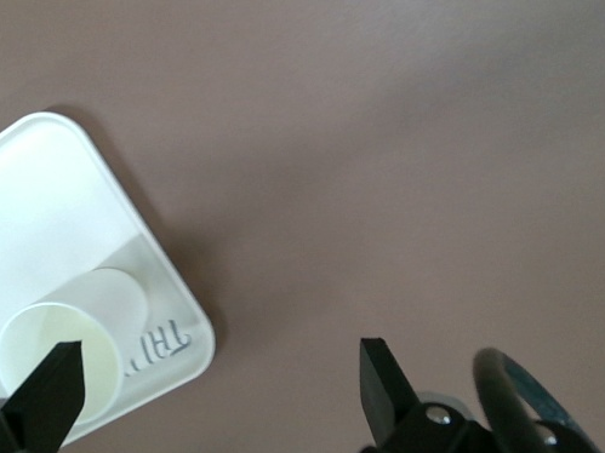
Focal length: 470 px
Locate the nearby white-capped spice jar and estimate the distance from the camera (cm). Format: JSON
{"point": null, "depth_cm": null}
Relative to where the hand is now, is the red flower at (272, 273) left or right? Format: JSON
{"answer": null}
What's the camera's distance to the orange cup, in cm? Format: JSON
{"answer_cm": null}
